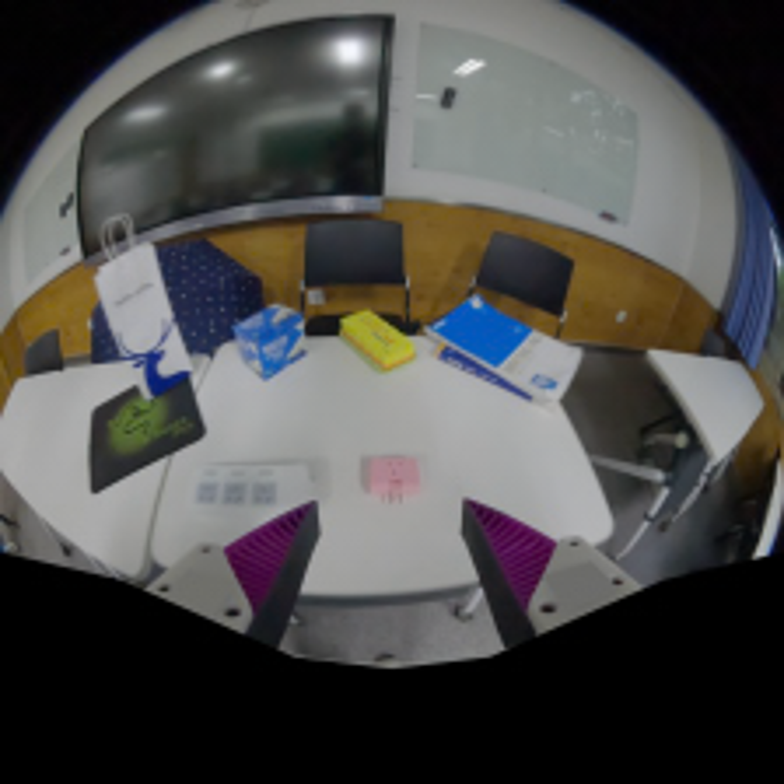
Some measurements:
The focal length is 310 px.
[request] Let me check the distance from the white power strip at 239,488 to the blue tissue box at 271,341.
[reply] 26 cm
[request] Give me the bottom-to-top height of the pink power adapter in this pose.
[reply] 3 cm
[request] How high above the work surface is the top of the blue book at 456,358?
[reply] 2 cm
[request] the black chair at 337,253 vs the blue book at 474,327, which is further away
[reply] The black chair
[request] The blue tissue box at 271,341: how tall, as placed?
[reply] 9 cm
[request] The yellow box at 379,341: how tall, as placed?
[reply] 5 cm
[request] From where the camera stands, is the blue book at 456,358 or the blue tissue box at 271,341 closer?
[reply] The blue tissue box
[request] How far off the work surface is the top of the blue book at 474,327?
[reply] 5 cm
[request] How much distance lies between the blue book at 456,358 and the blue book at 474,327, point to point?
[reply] 11 cm
